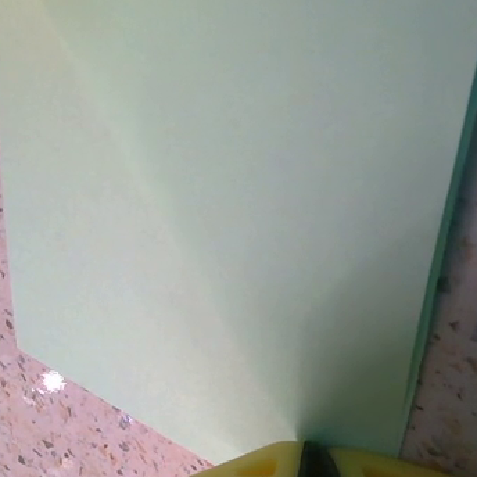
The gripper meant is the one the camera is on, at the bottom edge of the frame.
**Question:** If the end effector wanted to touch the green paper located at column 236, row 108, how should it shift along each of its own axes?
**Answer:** left 13mm, then up 58mm, then forward 12mm

